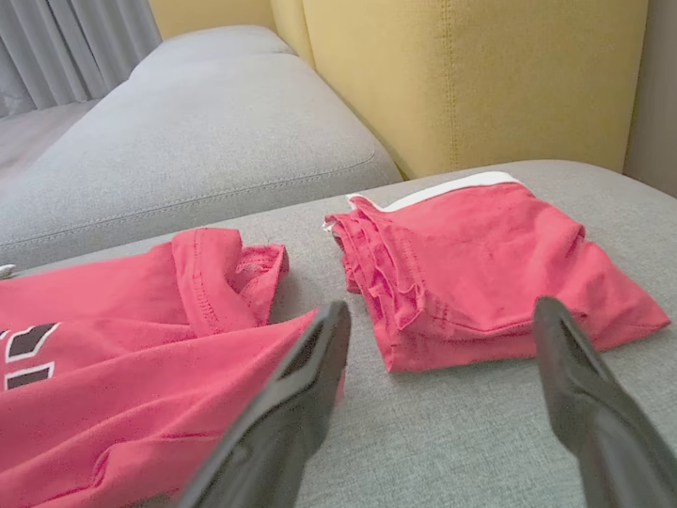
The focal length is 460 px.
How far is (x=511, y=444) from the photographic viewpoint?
184 millimetres

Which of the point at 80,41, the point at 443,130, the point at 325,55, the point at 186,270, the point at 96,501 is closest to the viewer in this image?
the point at 96,501

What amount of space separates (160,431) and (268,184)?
18.31 inches

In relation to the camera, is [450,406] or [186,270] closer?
[450,406]

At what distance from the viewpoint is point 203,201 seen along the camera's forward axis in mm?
619

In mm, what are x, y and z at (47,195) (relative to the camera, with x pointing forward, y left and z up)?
(660, 358, 72)

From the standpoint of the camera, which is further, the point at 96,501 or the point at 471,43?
the point at 471,43

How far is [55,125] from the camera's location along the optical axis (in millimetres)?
2870

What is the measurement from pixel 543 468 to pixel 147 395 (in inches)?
6.68

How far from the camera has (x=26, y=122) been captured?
306.5 centimetres

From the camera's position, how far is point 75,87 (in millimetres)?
3373

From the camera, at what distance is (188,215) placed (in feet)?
2.040

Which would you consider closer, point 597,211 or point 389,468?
point 389,468

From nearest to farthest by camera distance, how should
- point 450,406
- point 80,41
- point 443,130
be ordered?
point 450,406 → point 443,130 → point 80,41

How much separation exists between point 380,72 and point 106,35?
3.136 metres

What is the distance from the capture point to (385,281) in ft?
0.761

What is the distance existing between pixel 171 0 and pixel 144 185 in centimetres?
245.3

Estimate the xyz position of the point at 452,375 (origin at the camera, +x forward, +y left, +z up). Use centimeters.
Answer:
(21.9, -5.5, -6.0)

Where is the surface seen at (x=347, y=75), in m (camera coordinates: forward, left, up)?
(1.008, -0.022, 0.374)

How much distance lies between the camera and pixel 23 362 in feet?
0.788

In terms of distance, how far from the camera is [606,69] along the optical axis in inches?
21.69

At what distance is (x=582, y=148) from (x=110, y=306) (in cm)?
58.5

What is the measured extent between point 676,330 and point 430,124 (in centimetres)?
44.6
